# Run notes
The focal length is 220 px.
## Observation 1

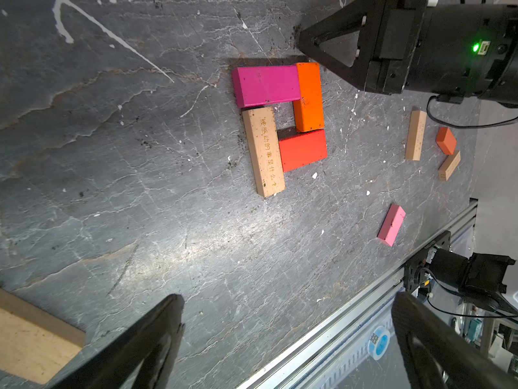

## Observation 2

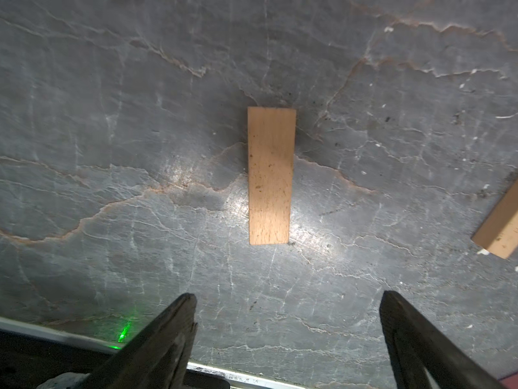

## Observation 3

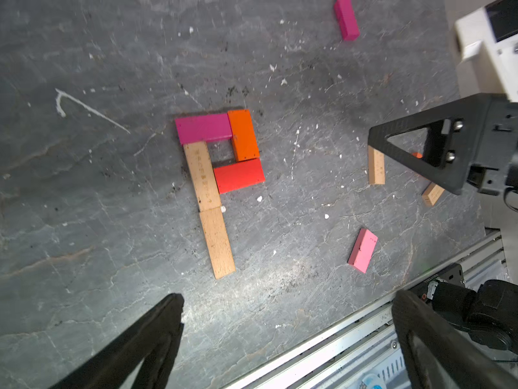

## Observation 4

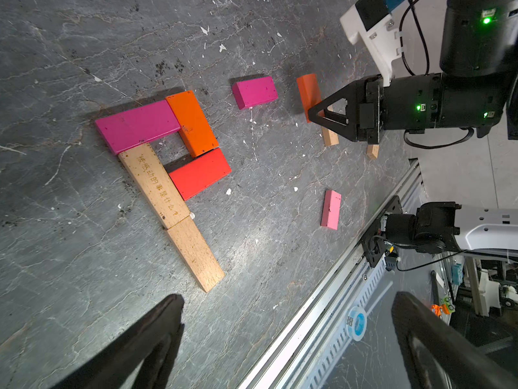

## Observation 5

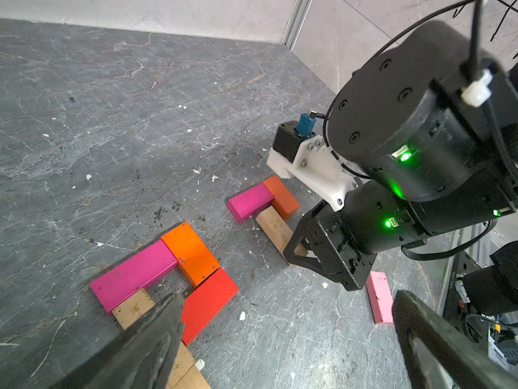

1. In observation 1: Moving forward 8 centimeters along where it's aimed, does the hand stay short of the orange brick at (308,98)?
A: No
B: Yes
B
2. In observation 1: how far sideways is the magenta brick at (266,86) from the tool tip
Left 1.9 centimeters
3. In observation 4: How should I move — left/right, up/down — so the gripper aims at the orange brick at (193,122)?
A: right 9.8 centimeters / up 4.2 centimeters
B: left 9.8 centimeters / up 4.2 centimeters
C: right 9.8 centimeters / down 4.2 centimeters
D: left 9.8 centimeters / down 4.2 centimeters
B
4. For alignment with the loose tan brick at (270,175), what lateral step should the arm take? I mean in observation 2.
Left 1.0 centimeters
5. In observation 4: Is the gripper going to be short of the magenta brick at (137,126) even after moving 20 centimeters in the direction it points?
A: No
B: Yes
A
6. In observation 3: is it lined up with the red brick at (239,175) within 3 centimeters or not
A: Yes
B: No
B
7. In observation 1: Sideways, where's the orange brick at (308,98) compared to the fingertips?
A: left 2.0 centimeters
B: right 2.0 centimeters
B
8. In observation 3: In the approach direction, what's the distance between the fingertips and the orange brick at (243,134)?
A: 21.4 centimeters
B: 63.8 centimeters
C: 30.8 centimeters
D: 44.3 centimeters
A
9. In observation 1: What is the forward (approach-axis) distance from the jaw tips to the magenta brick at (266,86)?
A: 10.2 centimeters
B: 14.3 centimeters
B
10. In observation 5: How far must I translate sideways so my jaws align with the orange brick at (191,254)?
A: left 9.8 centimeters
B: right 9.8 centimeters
A
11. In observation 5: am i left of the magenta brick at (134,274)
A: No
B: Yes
A
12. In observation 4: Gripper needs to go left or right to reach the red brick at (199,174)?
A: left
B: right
A
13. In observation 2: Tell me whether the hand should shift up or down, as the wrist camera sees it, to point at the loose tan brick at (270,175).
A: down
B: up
B
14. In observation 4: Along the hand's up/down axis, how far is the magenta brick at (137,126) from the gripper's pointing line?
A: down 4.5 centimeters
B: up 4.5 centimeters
B
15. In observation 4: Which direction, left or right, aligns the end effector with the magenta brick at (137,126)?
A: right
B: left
B
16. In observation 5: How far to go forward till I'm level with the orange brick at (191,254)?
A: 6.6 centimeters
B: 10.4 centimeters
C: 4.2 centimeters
B
